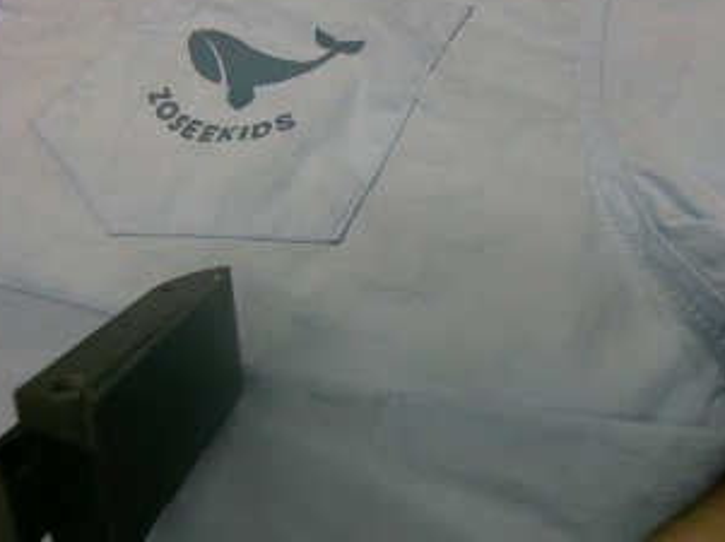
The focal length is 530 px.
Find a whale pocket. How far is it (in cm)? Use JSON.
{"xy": [220, 131], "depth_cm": 12.4}
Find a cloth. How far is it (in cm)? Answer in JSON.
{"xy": [487, 401], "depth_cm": 8.2}
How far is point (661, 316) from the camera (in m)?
0.088
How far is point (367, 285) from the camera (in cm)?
10.4
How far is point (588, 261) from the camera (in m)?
0.107
